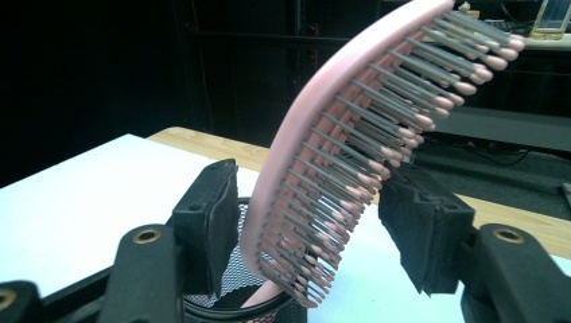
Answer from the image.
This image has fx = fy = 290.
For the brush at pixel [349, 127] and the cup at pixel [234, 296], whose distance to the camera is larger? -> the cup
